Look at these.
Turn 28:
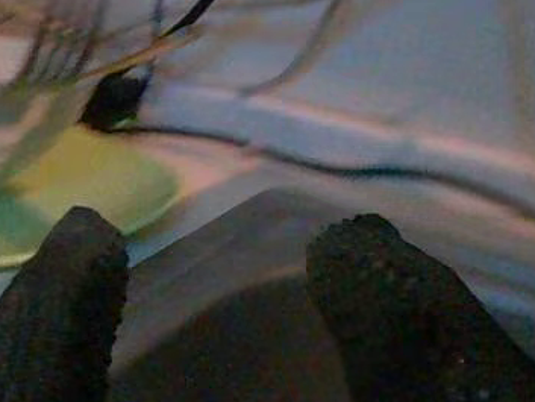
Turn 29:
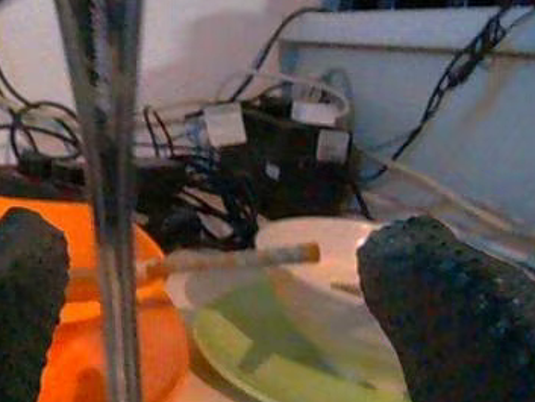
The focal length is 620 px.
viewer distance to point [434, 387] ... 8.7 cm
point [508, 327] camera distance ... 7.6 cm
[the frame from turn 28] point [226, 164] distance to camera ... 39.6 cm
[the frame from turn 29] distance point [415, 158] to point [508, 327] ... 57.2 cm
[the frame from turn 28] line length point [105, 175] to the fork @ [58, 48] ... 12.5 cm
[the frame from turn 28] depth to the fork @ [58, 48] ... 19.5 cm
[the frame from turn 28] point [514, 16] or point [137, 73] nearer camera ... point [514, 16]
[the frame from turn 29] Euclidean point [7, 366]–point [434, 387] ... 5.7 cm
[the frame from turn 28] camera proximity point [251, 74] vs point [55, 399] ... point [55, 399]
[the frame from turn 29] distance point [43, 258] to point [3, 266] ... 1.5 cm
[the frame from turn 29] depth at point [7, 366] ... 7.1 cm
